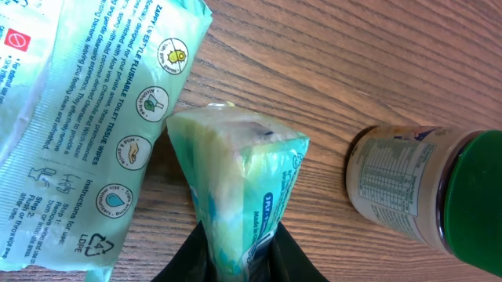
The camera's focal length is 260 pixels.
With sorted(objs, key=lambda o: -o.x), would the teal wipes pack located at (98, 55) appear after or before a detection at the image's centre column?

After.

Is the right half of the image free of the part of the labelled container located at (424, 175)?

No.

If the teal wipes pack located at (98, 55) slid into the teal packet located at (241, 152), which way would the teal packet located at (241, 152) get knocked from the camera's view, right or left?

Right.

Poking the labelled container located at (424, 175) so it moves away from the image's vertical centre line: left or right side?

Left.

